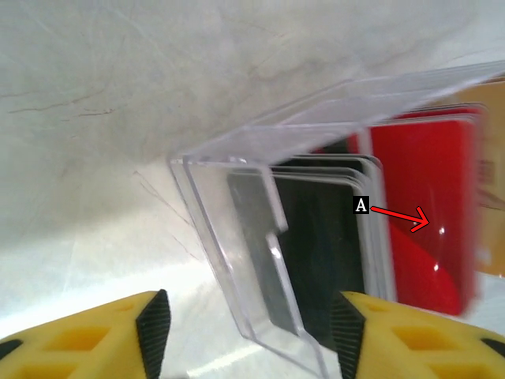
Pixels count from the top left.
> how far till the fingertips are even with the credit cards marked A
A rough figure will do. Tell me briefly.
Looks like 0.03 meters.
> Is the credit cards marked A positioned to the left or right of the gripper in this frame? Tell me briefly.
For the credit cards marked A, it's right.
